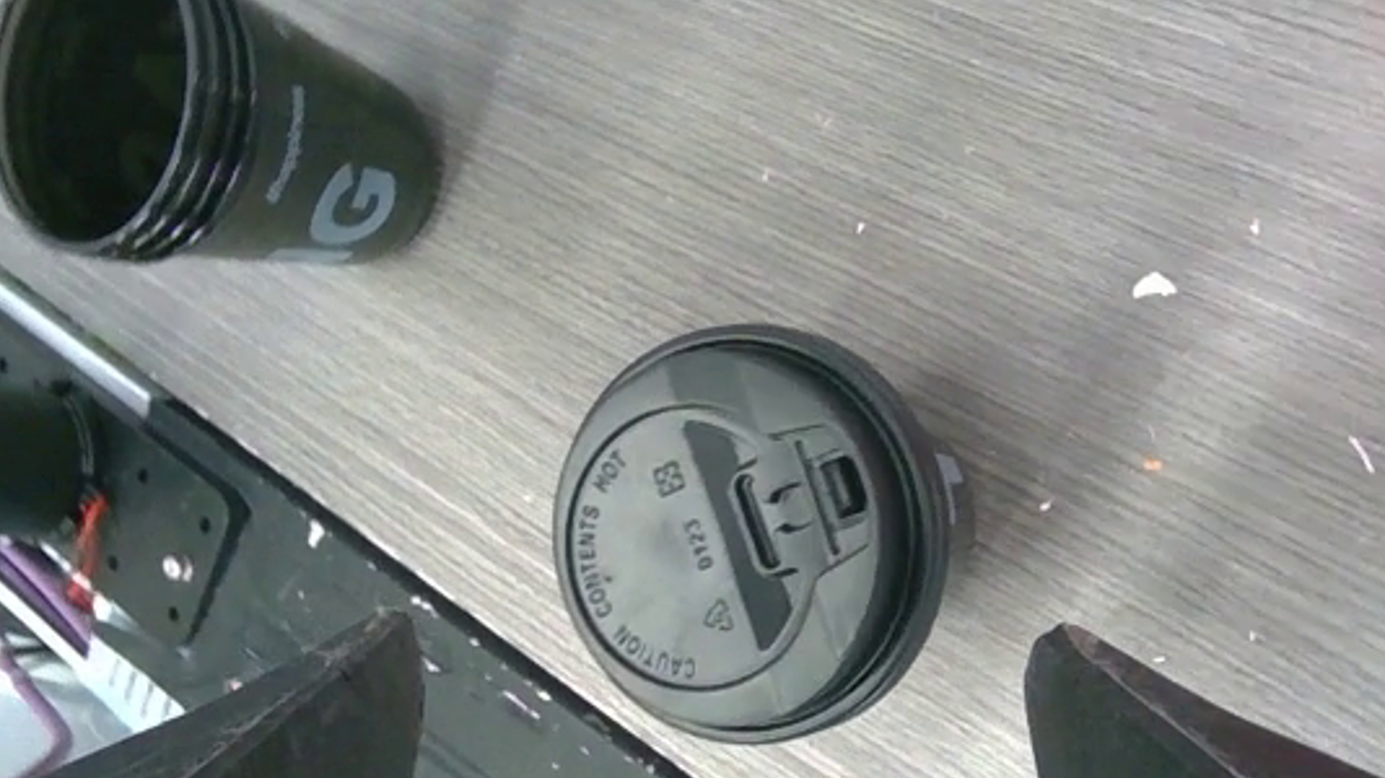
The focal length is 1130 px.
Query: In this image, is the black round lid @ column 753, row 494 narrower than 40mm?
Result: No
Query: Is the black cup @ column 195, row 138's width under 44mm?
Result: No
Query: how far between the black cup @ column 195, row 138 and the black round lid @ column 753, row 494
No need to be exact. Tell me briefly.
Result: roughly 183mm
Query: Give me the range from the camera to the black cup @ column 195, row 138. No need to be exact. Tell me briefly.
Result: Looks like 289mm.
